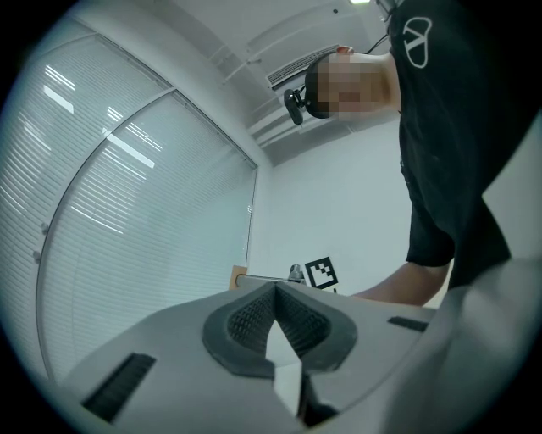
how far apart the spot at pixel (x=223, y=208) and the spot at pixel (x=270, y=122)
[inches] about 41.9 inches
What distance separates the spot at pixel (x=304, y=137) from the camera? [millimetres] about 1510 millimetres
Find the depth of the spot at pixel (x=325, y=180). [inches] about 43.4 inches
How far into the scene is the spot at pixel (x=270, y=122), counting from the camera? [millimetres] about 1187 millimetres
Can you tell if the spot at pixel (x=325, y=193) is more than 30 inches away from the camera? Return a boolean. true
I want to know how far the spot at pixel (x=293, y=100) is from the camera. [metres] about 0.281 metres
